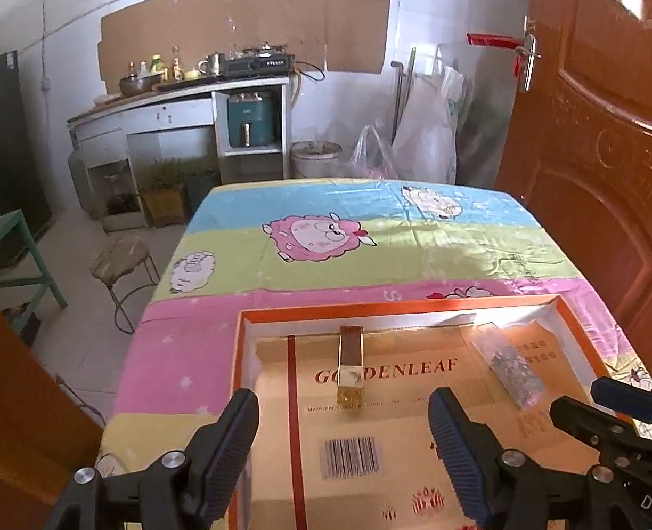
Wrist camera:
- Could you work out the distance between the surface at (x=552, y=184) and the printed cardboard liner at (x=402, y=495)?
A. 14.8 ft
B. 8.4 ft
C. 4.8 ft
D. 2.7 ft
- D. 2.7 ft
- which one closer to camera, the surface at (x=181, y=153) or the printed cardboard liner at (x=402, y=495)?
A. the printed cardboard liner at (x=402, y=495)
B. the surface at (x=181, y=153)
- A. the printed cardboard liner at (x=402, y=495)
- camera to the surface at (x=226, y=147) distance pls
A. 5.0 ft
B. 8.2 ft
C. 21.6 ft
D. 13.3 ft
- A. 5.0 ft
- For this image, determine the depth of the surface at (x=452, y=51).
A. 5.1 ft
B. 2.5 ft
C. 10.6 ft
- A. 5.1 ft
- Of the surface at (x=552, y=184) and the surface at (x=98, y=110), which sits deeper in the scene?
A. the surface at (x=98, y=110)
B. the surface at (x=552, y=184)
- A. the surface at (x=98, y=110)
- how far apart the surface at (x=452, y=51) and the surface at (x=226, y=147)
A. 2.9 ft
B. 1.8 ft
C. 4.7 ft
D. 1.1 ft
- C. 4.7 ft
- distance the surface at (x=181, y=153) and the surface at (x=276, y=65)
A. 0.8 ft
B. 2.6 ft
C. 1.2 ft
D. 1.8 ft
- B. 2.6 ft
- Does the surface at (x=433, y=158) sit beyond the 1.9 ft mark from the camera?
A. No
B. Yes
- B. Yes
